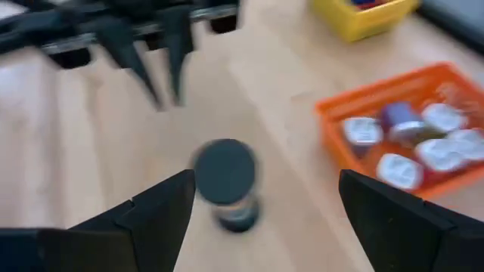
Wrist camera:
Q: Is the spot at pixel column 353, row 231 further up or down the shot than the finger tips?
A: Down.
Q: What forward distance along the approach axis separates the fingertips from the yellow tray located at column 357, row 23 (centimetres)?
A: About 25.9cm.
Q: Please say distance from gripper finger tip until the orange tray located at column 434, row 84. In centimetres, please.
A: About 25.9cm.
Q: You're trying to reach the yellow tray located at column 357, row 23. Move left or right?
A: Right.
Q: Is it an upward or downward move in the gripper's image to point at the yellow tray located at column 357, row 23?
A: Up.
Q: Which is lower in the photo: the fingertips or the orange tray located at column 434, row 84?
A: The fingertips.
